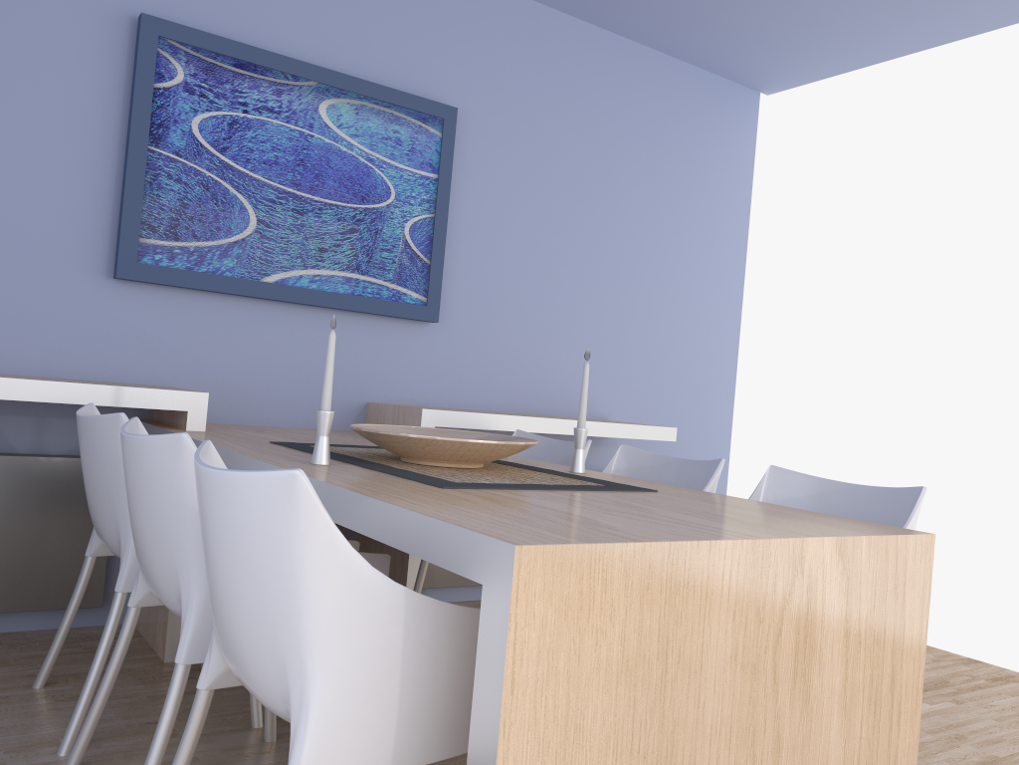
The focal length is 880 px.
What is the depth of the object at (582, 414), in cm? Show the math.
Edge pixels: (586, 350), (577, 473)
True span: about 34.4 cm
Span in the image = sqrt((586 - 577)^2 + (473 - 350)^2) = 123 px
Distance from the camera = focal length * true span / span in the image = 880 * 34.4 / 123 = 246.1 cm
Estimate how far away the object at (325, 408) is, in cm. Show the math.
Edge pixels: (336, 318), (319, 464)
True span: about 34.0 cm
Span in the image = sqrt((336 - 319)^2 + (464 - 318)^2) = 147 px
Distance from the camera = focal length * true span / span in the image = 880 * 34.0 / 147 = 203.5 cm
